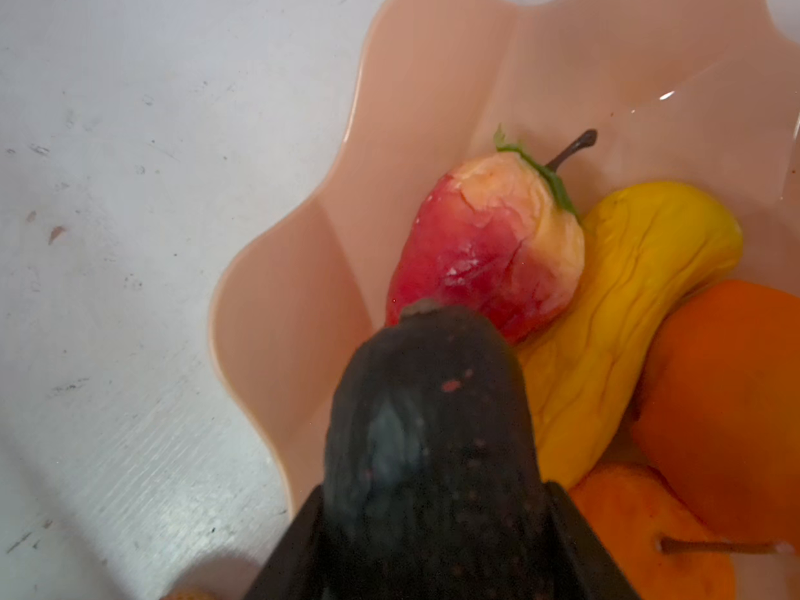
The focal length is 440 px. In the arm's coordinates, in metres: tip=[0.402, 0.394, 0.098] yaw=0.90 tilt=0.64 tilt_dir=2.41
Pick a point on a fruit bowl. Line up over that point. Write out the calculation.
Fruit bowl: pixel (673, 22)
Going straight down, the gripper lands at: (426, 508)
Error right in the image ≈ 0.085 m
Error up in the image ≈ 0.134 m
Image right, in the arm's axes = (cos(yaw), sin(yaw)) = (cos(0.90), sin(0.90)) = (0.622, 0.783)
Image up, in the arm's axes = (-sin(yaw), cos(yaw)) = (-0.783, 0.622)
Move = error right · image right + error up · image up = 0.085 · (0.622, 0.783) + 0.134 · (-0.783, 0.622) = (-0.052, 0.150) m
Target = tip + move = (0.402, 0.394) + (-0.052, 0.150) = (0.350, 0.544) m
Length of the move = √((-0.052)² + 0.150²) = 0.159 m
Lined up to begin with (within 0.02 m)? 0.159 ≥ 0.02, so no
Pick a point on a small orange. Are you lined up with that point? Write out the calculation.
Small orange: pixel (648, 546)
Going straight down, the gripper lands at: (426, 508)
Error right in the image ≈ 0.065 m
Error up in the image ≈ -0.020 m
Image right, in the arm's axes = (cos(yaw), sin(yaw)) = (cos(0.90), sin(0.90)) = (0.622, 0.783)
Image up, in the arm's axes = (-sin(yaw), cos(yaw)) = (-0.783, 0.622)
Move = error right · image right + error up · image up = 0.065 · (0.622, 0.783) + (-0.020) · (-0.783, 0.622) = (0.056, 0.038) m
Target = tip + move = (0.402, 0.394) + (0.056, 0.038) = (0.458, 0.432) m
Length of the move = √(0.056² + 0.038²) = 0.068 m
Lined up (within 0.02 m)? 0.068 ≥ 0.02, so no
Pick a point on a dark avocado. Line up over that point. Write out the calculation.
Dark avocado: pixel (424, 424)
Going straight down, the gripper lands at: (426, 508)
Error right in the image ≈ -0.002 m
Error up in the image ≈ 0.022 m
Image right, in the arm's axes = (cos(yaw), sin(yaw)) = (cos(0.90), sin(0.90)) = (0.622, 0.783)
Image up, in the arm's axes = (-sin(yaw), cos(yaw)) = (-0.783, 0.622)
Move = error right · image right + error up · image up = -0.002 · (0.622, 0.783) + 0.022 · (-0.783, 0.622) = (-0.018, 0.012) m
Target = tip + move = (0.402, 0.394) + (-0.018, 0.012) = (0.384, 0.406) m
Length of the move = √((-0.018)² + 0.012²) = 0.022 m
Lined up to begin with (within 0.02 m)? 0.022 ≥ 0.02, so no
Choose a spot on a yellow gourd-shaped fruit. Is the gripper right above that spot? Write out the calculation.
Yellow gourd-shaped fruit: pixel (627, 304)
Going straight down, the gripper lands at: (426, 508)
Error right in the image ≈ 0.065 m
Error up in the image ≈ 0.044 m
Image right, in the arm's axes = (cos(yaw), sin(yaw)) = (cos(0.90), sin(0.90)) = (0.622, 0.783)
Image up, in the arm's axes = (-sin(yaw), cos(yaw)) = (-0.783, 0.622)
Move = error right · image right + error up · image up = 0.065 · (0.622, 0.783) + 0.044 · (-0.783, 0.622) = (0.006, 0.078) m
Target = tip + move = (0.402, 0.394) + (0.006, 0.078) = (0.408, 0.472) m
Length of the move = √(0.006² + 0.078²) = 0.078 m
Lined up (within 0.02 m)? 0.078 ≥ 0.02, so no
